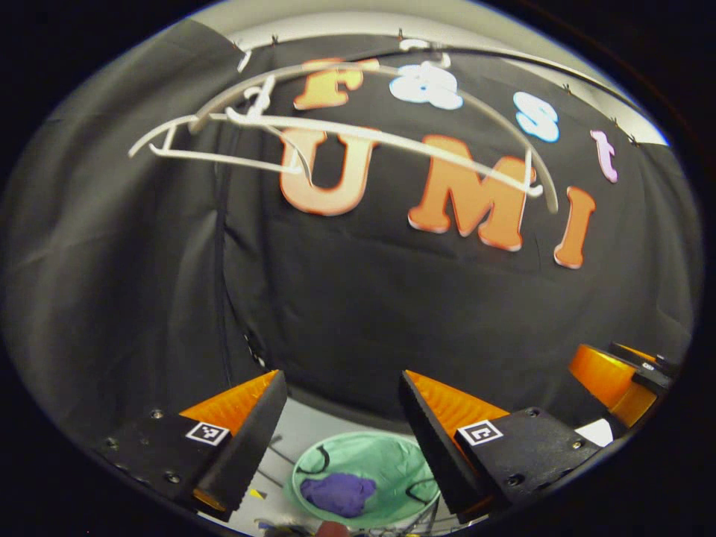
Tell me the distance between the camera and the point at [433, 215]. Measure in cm. Answer: ~53 centimeters.
Answer this for the image: the point at [168, 203] closer to the camera than the point at [261, 154]? Answer: Yes.
What's the distance from my viewpoint to the point at [409, 206], in cm? Answer: ~54 centimeters.
Measure how far the point at [433, 215] and the point at [409, 206] are from each other. Measure in cm. Answer: ~6 centimeters.
Who's closer to the camera, the point at [155, 226] or the point at [315, 433]? Answer: The point at [155, 226].
How far into the scene is the point at [283, 185], counting from the camera, in cm? Answer: ~61 centimeters.
